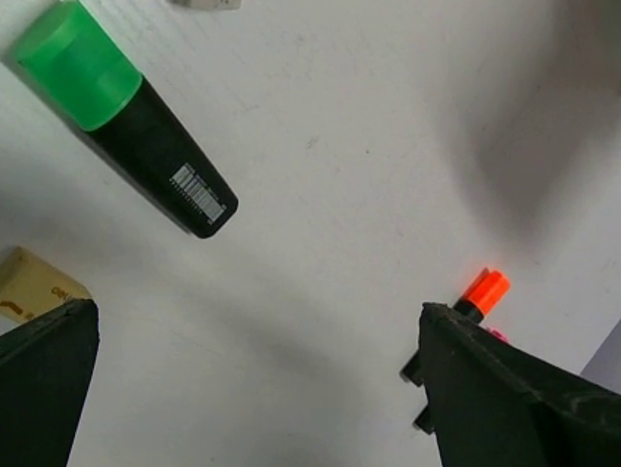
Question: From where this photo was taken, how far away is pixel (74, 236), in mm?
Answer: 211 millimetres

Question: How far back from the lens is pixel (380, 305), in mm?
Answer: 372 millimetres

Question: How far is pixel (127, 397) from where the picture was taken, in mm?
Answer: 264 millimetres

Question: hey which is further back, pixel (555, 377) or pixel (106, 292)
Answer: Pixel (106, 292)

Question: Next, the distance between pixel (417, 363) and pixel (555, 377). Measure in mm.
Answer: 349 millimetres

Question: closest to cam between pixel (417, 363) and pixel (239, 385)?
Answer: Pixel (239, 385)

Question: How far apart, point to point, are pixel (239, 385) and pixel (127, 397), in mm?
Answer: 69 millimetres

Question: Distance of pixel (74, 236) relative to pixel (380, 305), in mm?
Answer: 214 millimetres

